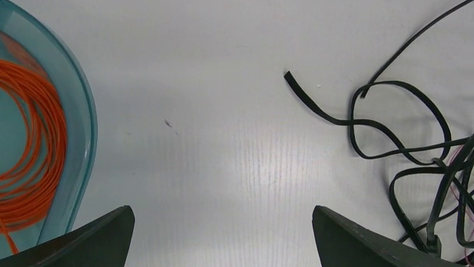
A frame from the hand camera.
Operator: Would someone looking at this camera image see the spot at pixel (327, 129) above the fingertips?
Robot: yes
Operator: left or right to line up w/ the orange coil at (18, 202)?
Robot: left
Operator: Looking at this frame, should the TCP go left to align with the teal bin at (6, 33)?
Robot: yes
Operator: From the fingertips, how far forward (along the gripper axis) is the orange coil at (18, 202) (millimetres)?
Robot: 56
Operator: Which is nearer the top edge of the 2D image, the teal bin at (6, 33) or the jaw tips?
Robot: the teal bin at (6, 33)
